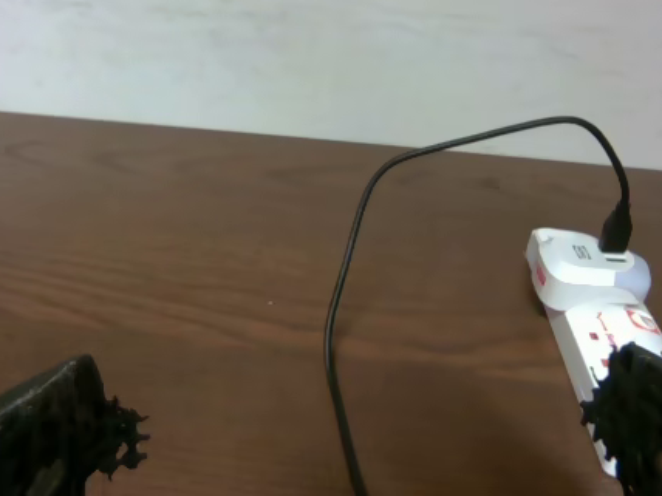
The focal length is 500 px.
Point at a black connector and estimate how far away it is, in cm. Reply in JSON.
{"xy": [617, 227], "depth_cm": 32.8}
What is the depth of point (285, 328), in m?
0.34
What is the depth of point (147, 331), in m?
0.33
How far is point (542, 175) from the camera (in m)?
0.56
